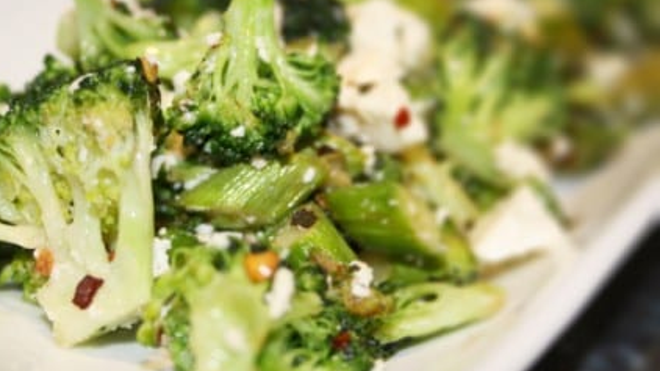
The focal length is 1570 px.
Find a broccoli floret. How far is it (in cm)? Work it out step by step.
Location: (69, 194)
Opposite edges: (57, 88), (82, 338)
Size in pixels = √((82 − 57)² + (338 − 88)²) = 251 px
Real size ≈ 4.8 cm
Depth = focal length × real size ÷ size in pixels = 1570 × 4.8 ÷ 251 = 30.0 cm
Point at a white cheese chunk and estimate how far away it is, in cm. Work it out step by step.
Location: (515, 229)
Opposite edges: (471, 244), (552, 216)
Size in pixels = √((552 − 471)² + (244 − 216)²) = 86 px
Real size ≈ 2.0 cm
Depth = focal length × real size ÷ size in pixels = 1570 × 2.0 ÷ 86 = 36.5 cm
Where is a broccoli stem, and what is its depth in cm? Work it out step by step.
Location: (255, 191)
Opposite edges: (185, 208), (324, 174)
Size in pixels = √((324 − 185)² + (208 − 174)²) = 143 px
Real size ≈ 2.9 cm
Depth = focal length × real size ÷ size in pixels = 1570 × 2.9 ÷ 143 = 31.8 cm
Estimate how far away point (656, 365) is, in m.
0.422
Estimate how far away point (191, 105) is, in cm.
31.1
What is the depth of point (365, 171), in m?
0.349
